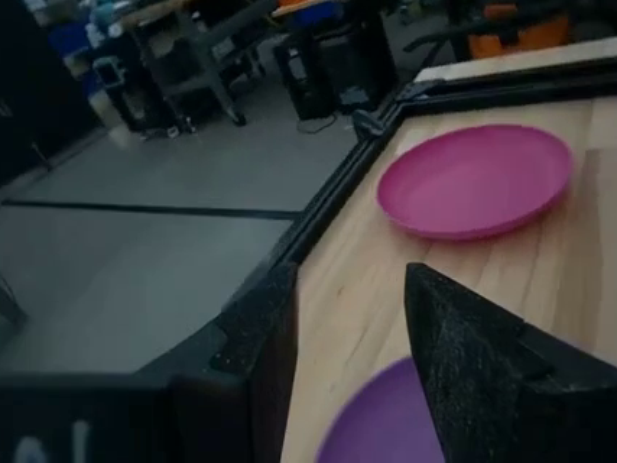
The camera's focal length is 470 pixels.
Does the end effector have to travel left to line up with the magenta plate at column 479, row 178? (Y/N) Answer: N.
how far till the fingertips are even with the magenta plate at column 479, row 178 Answer: 39.4 centimeters.
